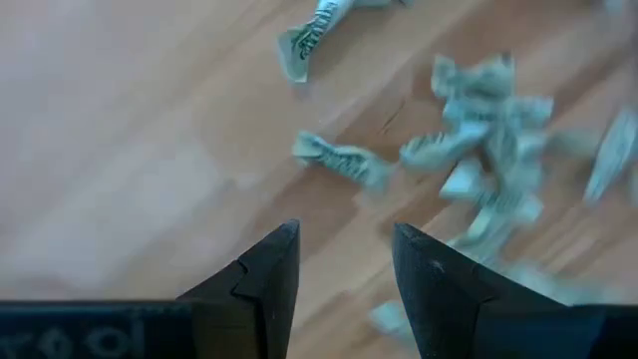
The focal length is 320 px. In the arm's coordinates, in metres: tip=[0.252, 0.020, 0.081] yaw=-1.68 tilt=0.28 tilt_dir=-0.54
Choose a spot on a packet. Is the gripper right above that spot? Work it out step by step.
Packet: pixel (343, 163)
Going straight down, the gripper lands at: (321, 200)
Offset right in the image ≈ 0.012 m
Offset up in the image ≈ 0.022 m
Image right, in the arm's axes = (cos(yaw), sin(yaw)) = (cos(-1.68), sin(-1.68)) = (-0.109, -0.994)
Image up, in the arm's axes = (-sin(yaw), cos(yaw)) = (0.994, -0.109)
Move = offset right * image right + offset up * image up = 0.012 * (-0.109, -0.994) + 0.022 * (0.994, -0.109) = (0.021, -0.014) m
Target = tip + move = (0.252, 0.020) + (0.021, -0.014) = (0.273, 0.006) m
Distance to move = sqrt(0.021^2 + (-0.014)^2) = 0.025 m
Lined up (within 0.02 m)? 0.025 >= 0.02, so no
